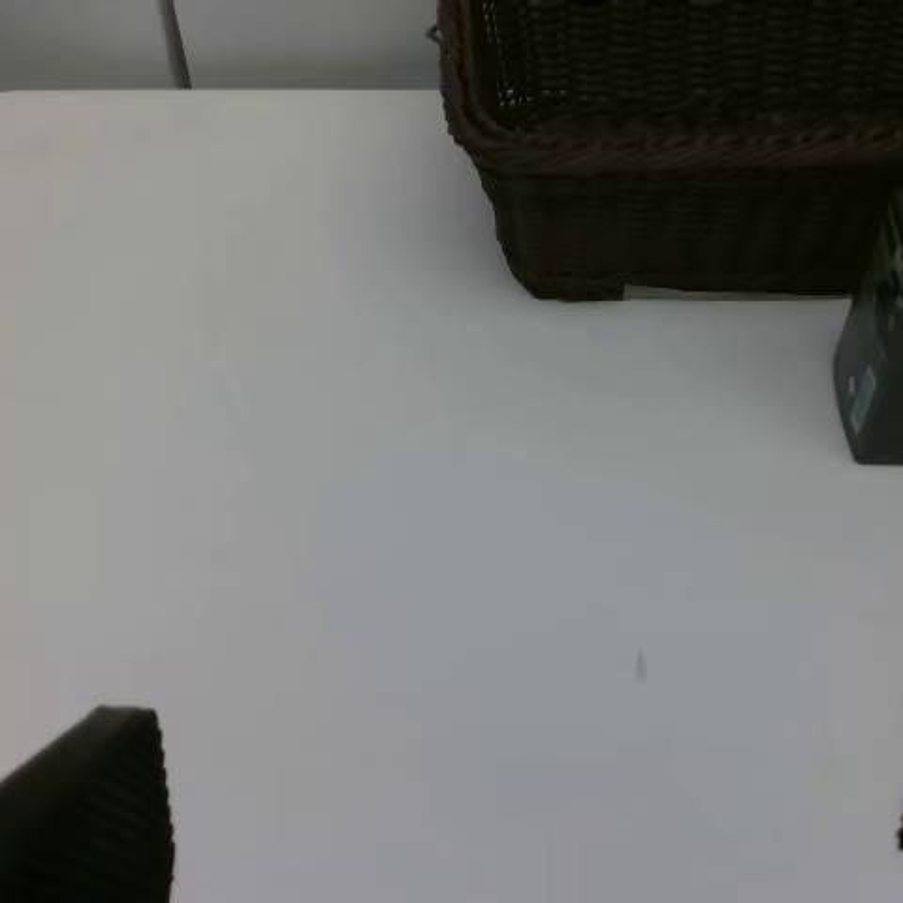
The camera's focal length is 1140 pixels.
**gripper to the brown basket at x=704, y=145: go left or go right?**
Right.

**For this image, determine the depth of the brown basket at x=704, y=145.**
0.455 m.

